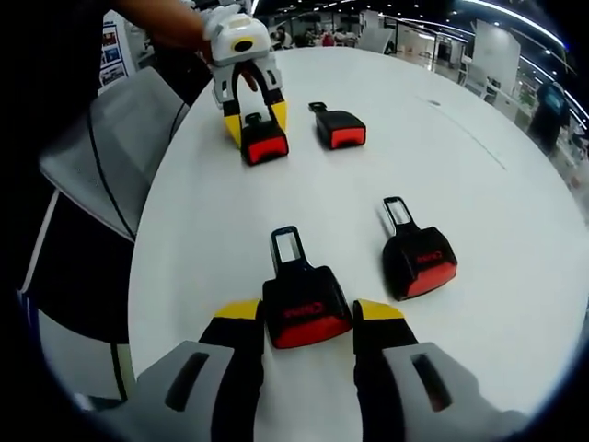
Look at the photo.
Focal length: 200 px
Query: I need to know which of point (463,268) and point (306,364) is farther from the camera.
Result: point (463,268)
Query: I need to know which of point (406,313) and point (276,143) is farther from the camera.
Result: point (276,143)
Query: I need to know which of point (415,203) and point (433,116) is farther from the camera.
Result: point (433,116)
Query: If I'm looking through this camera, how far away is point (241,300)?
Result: ~13.6 centimetres
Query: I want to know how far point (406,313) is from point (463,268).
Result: ~7.7 centimetres
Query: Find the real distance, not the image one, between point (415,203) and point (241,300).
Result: ~18.7 centimetres
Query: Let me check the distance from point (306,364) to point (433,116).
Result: ~47.6 centimetres
